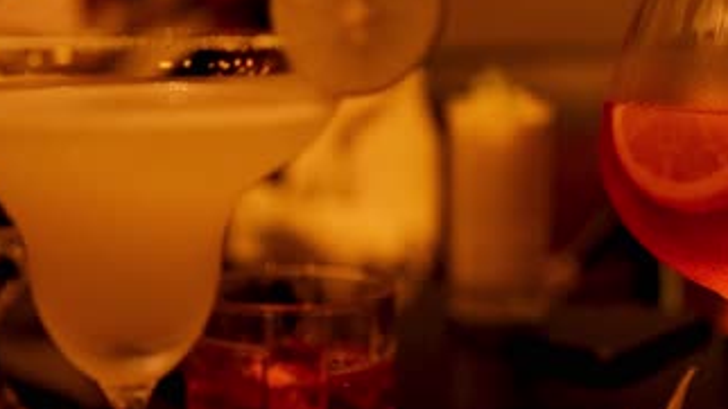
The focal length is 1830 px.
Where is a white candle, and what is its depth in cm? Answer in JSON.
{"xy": [498, 197], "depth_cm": 88.1}
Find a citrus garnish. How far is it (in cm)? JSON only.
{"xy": [699, 152], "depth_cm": 53.9}
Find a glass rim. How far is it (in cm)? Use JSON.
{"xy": [44, 53], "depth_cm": 52.8}
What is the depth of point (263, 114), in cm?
49.9
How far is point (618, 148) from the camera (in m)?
0.562
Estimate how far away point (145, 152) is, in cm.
49.5
